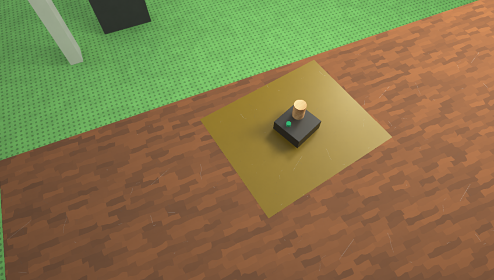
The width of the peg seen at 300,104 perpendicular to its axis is 2.4 cm.
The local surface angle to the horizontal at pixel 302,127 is 0 degrees.
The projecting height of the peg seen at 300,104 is 3.3 cm.
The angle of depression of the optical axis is 60 degrees.
